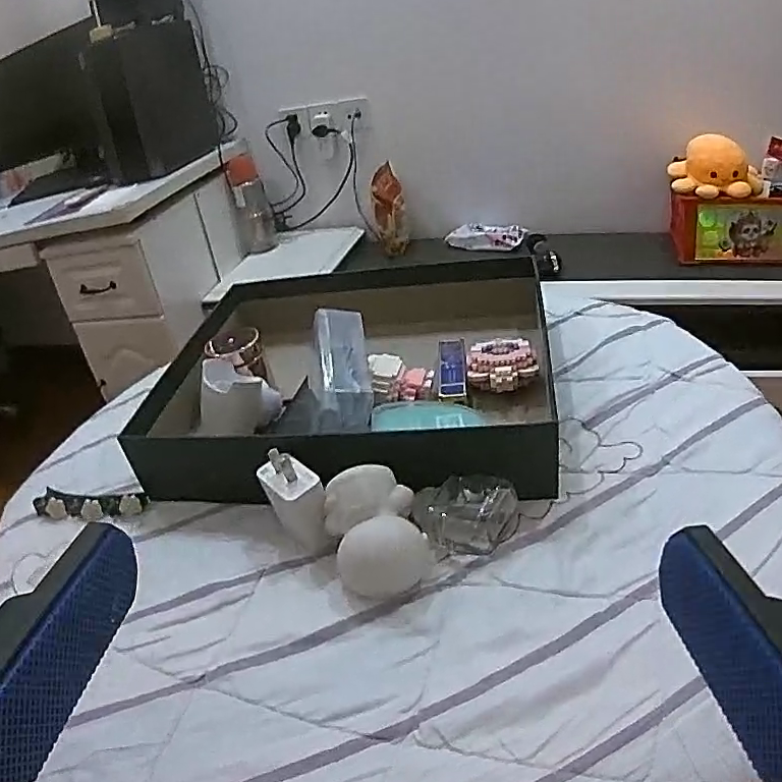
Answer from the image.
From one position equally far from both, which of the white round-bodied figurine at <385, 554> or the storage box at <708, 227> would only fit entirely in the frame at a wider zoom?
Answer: the storage box
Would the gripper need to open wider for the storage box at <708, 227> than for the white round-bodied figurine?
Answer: yes
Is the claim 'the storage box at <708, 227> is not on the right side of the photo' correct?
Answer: no
